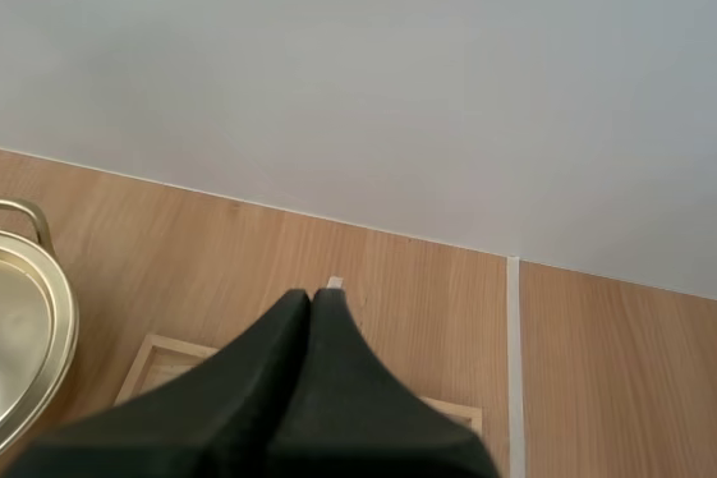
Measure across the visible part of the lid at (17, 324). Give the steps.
Physical size ≈ 15.8 cm
Opposite edges: (17, 200), (17, 436)
Size in pixels = 436 − 200 = 236 px
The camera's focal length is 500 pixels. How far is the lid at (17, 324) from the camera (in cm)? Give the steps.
Depth = focal length × physical size ÷ size in pixels = 500 × 15.8 ÷ 236 = 33.5 cm
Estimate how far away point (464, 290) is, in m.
0.458
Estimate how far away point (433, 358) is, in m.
0.416
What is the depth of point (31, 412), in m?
0.293
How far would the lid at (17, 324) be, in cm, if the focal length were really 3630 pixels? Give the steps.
Depth = focal length × physical size ÷ size in pixels = 3630 × 15.8 ÷ 236 = 243.0 cm
